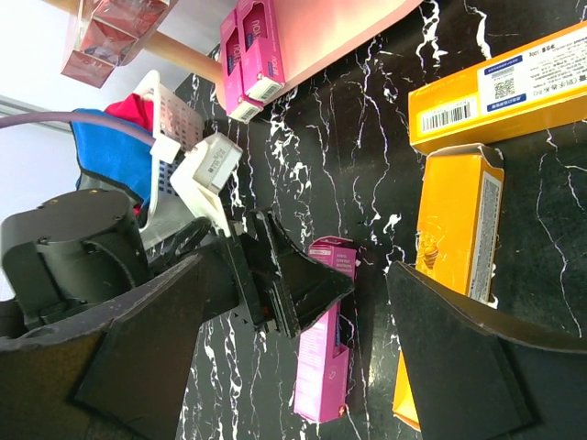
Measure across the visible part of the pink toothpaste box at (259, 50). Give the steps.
Actual size ≈ 4.6 cm
Edges: (243, 52), (279, 48)
Size in pixels = sqrt((279 - 243)^2 + (52 - 48)^2) = 36 px
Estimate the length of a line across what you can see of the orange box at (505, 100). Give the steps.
Actual size ≈ 5.7 cm
Edges: (489, 60), (519, 135)
Size in pixels = sqrt((519 - 489)^2 + (135 - 60)^2) = 81 px
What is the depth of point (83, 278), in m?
0.192
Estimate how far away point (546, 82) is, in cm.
22.1
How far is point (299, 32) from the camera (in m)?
0.427
